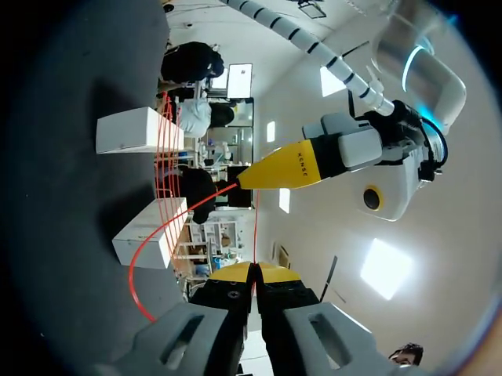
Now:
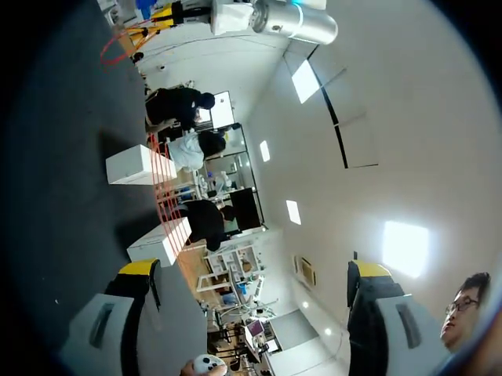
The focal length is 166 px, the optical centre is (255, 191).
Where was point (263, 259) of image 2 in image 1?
[243, 238]
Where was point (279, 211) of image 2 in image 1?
[270, 195]
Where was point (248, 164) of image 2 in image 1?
[250, 139]
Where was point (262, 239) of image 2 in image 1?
[246, 217]
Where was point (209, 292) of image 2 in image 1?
[184, 261]
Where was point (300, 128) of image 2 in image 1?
[314, 119]
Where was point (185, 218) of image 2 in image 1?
[184, 200]
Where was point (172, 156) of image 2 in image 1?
[178, 117]
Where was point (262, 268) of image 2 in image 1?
[240, 246]
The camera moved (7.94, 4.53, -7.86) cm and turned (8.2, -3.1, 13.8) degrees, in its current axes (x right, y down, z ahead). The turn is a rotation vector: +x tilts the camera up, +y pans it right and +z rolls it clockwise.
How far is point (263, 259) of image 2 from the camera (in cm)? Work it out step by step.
Same point in image 1: (243, 238)
Lens distortion: small
With the camera's turn undone = (243, 238) rotated by (-8.2, 3.1, -13.8) degrees = (267, 265)
Parallax in y = 265 − 259 = 6 px, too small to triangulate
Depth by eye ≈ 498.8 cm
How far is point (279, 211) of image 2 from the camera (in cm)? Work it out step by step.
Same point in image 1: (270, 195)
Lens distortion: small
With the camera's turn undone = (270, 195) rotated by (-8.2, 3.1, -13.8) degrees = (283, 214)
Parallax in x = 283 − 279 = 4 px, too small to triangulate
Depth by eye ≈ 517.1 cm
